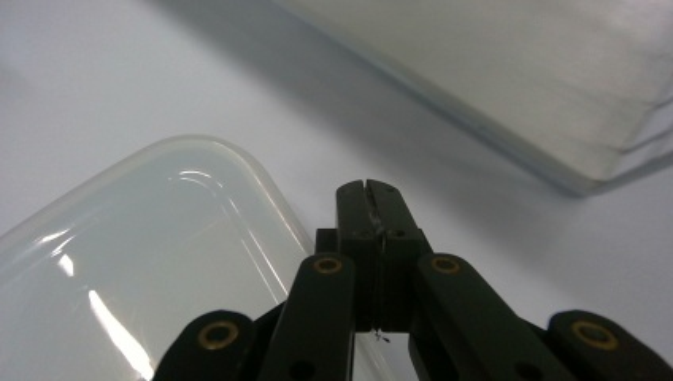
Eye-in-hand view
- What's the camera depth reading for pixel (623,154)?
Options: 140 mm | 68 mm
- 140 mm
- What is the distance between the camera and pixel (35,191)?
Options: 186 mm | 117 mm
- 186 mm
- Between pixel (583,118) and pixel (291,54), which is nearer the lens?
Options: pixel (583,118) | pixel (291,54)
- pixel (583,118)
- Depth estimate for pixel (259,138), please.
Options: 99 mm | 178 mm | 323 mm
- 178 mm
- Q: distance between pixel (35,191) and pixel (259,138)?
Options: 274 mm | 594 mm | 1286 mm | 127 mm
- 127 mm
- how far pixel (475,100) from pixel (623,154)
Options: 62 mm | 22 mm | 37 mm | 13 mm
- 62 mm
